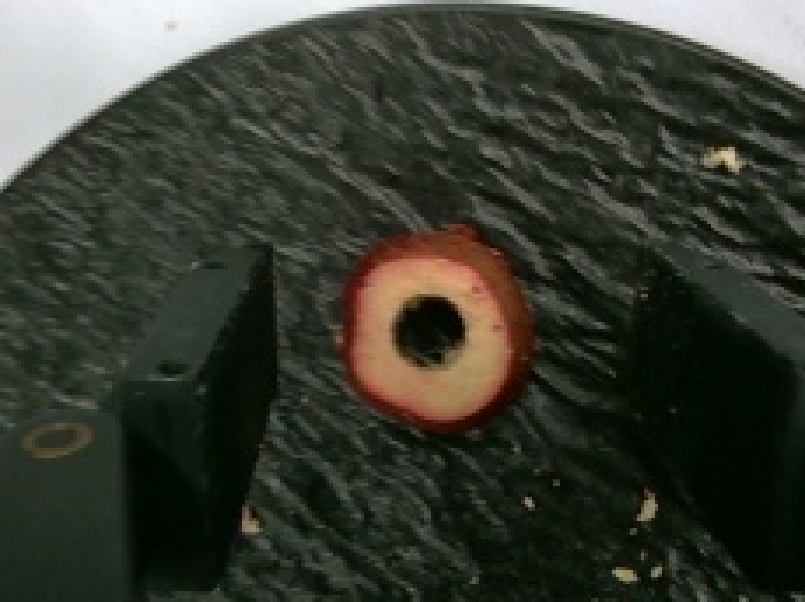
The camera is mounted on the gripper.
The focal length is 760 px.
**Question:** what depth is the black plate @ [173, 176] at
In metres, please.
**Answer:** 0.133 m

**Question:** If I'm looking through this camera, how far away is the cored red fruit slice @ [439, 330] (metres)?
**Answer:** 0.113 m

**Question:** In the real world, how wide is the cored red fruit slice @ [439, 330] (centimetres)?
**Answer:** 2.9 cm

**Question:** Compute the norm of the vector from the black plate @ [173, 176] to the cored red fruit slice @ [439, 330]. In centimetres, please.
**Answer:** 5.5 cm

